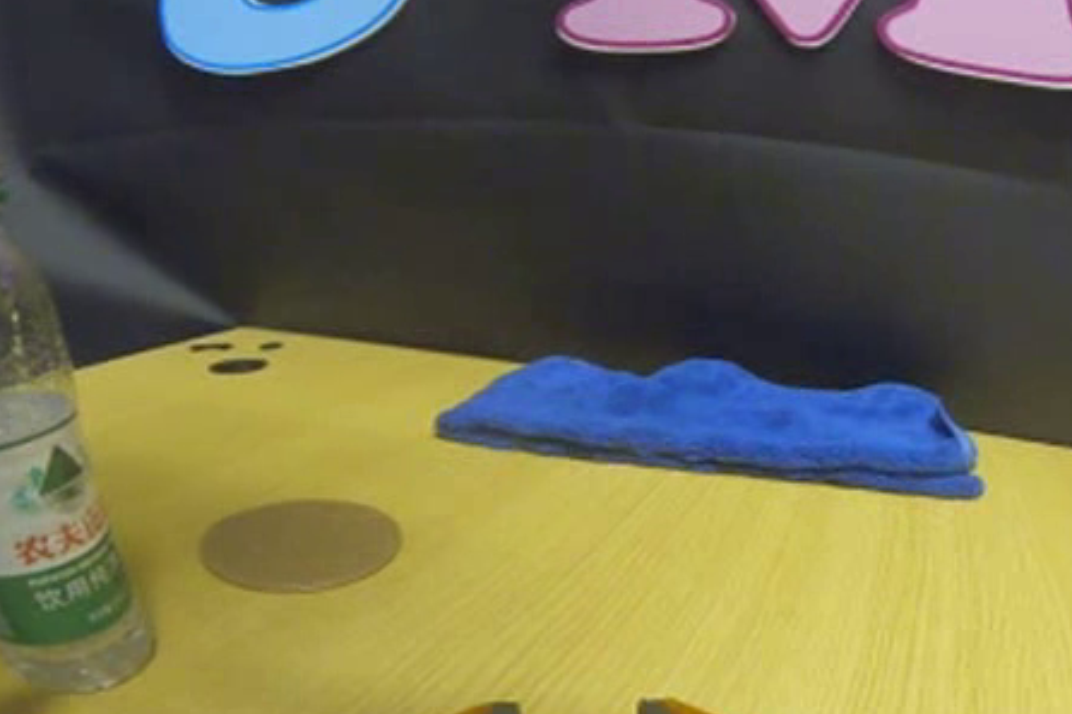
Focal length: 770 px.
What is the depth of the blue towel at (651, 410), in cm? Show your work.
True span ≈ 36.7 cm
Endpoints: (475, 391), (975, 445)
Span in the image = sqrt((975 - 475)^2 + (445 - 391)^2) = 503 px
Depth = focal length * true span / span in the image = 770 * 36.7 / 503 = 56.2 cm
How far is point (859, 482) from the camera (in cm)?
47.8
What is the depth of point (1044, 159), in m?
0.435
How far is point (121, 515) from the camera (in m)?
0.391
